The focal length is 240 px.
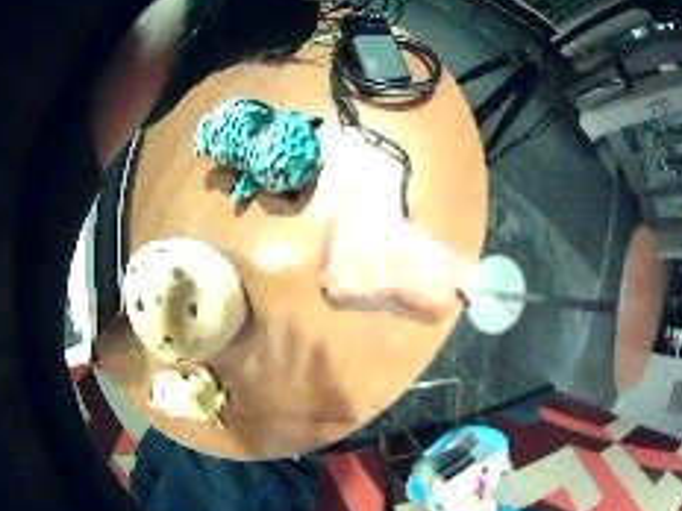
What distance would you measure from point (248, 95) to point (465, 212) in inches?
13.26

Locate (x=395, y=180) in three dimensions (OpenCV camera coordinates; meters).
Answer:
(0.063, -0.092, 0.282)

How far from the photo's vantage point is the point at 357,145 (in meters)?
0.283

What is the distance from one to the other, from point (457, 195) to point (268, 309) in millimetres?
273

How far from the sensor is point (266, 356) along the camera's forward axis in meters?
0.262

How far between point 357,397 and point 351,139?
0.318 m

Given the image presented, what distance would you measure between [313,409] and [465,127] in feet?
1.455

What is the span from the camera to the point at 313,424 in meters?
0.262

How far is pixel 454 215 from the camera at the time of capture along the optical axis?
286mm

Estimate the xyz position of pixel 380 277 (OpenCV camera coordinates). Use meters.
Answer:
(0.040, 0.022, 0.242)

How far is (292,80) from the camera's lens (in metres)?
0.270

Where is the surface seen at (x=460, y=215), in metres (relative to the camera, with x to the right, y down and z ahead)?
(0.153, -0.054, 0.286)

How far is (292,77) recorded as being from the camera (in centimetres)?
27.0

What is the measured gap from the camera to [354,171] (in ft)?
0.920

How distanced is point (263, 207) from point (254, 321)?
0.127 meters

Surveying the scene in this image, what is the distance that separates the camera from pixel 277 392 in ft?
0.849

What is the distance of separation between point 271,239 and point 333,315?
10.9 cm

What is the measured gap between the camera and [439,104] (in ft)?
0.968
